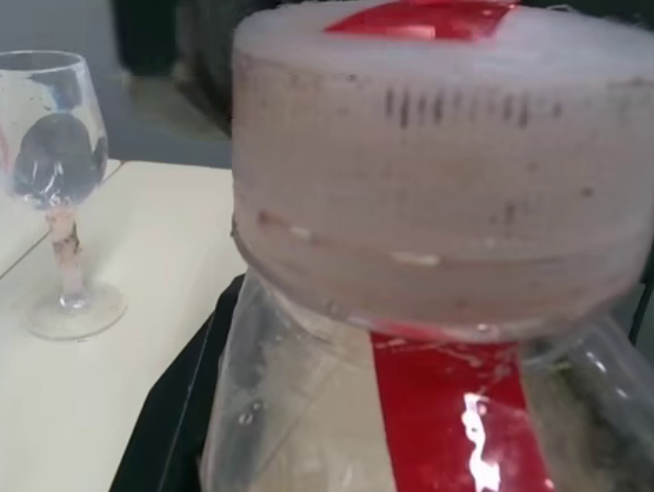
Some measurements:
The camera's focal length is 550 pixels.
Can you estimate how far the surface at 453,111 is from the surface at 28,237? About 49.2 cm.
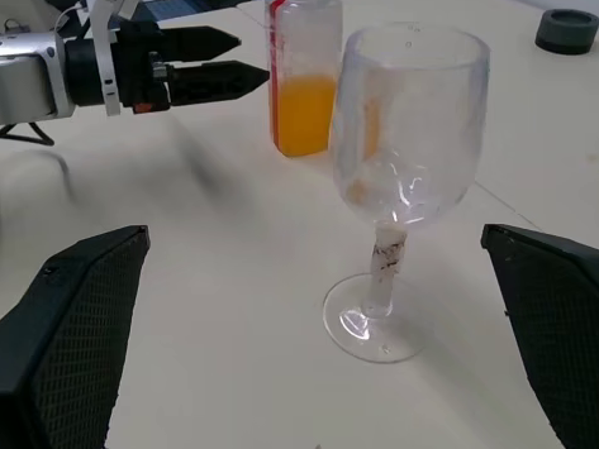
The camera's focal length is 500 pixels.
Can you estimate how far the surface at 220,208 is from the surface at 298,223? About 6.3 cm.
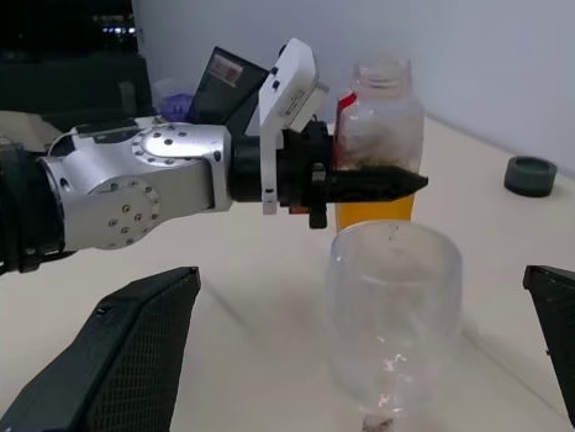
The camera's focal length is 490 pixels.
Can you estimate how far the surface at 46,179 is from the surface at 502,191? About 56.1 cm.
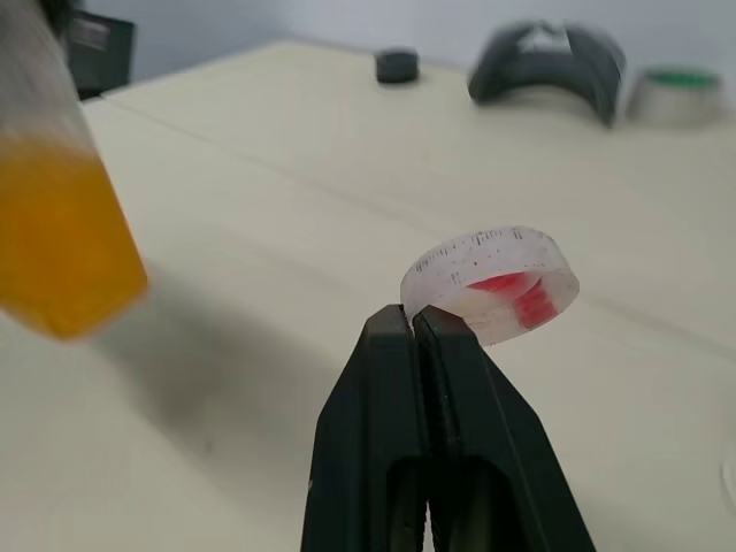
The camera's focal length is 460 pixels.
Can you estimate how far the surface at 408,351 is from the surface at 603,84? About 52.0 cm.
